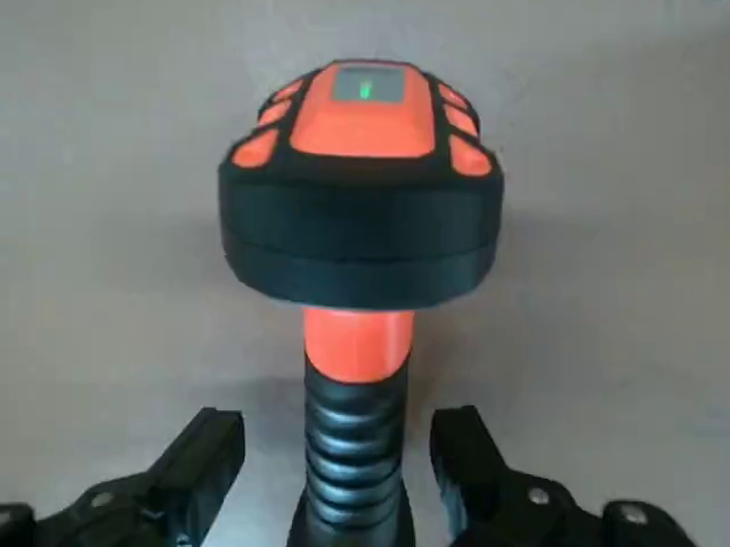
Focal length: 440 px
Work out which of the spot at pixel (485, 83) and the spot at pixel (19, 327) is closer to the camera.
The spot at pixel (485, 83)
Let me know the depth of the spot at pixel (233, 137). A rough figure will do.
17 cm
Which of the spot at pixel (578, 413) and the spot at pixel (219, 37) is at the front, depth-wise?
The spot at pixel (219, 37)
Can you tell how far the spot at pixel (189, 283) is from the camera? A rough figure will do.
19 cm
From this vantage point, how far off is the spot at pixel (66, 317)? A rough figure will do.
19 cm
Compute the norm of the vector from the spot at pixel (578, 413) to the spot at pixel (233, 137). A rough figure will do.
19 cm
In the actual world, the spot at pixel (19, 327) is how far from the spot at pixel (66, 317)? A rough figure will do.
2 cm
